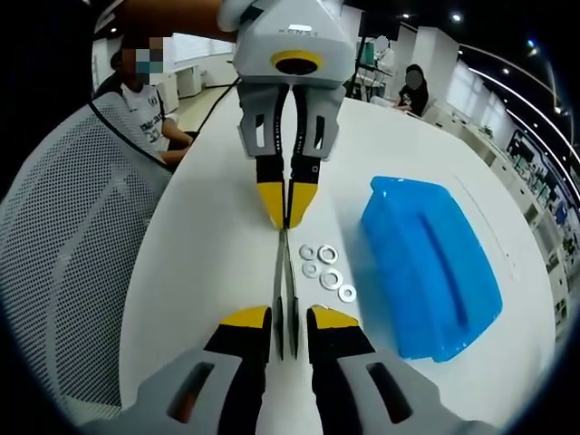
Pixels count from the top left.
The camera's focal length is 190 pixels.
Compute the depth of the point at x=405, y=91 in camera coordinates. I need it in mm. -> The point at x=405, y=91 appears at a camera distance of 1533mm.
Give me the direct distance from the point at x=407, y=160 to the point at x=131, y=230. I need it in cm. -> A string stretched from the point at x=407, y=160 to the point at x=131, y=230 would measure 46.3cm.
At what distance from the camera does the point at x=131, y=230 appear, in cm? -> From the lens, the point at x=131, y=230 is about 17.0cm away.
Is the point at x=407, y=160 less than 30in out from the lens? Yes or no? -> yes
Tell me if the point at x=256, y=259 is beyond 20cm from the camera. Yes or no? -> no
